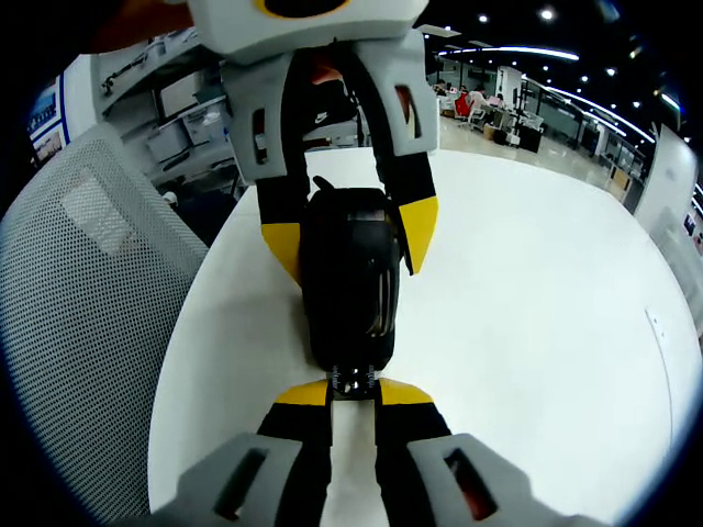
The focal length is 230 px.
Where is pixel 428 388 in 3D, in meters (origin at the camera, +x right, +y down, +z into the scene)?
(0.044, 0.070, 0.122)

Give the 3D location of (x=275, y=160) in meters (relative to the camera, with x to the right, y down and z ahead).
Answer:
(-0.037, -0.051, 0.093)

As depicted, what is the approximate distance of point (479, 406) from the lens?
0.358ft

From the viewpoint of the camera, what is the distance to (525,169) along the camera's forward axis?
1.271ft

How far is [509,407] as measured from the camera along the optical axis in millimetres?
105

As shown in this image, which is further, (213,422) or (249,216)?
(249,216)

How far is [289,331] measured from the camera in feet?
0.500

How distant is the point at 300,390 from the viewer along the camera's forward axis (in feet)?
0.290

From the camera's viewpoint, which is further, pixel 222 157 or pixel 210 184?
pixel 210 184

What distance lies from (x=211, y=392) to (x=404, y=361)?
0.130 metres

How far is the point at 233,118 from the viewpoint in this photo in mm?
80

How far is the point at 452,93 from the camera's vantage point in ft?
12.194

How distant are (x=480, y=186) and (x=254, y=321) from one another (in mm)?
347

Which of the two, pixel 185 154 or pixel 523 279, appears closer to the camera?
pixel 523 279

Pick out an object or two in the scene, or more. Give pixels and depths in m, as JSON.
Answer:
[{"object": "case", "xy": [349, 269], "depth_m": 0.095}]

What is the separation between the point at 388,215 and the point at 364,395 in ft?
0.303

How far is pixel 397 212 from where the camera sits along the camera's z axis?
0.111 meters

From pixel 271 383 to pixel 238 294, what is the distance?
0.274 feet
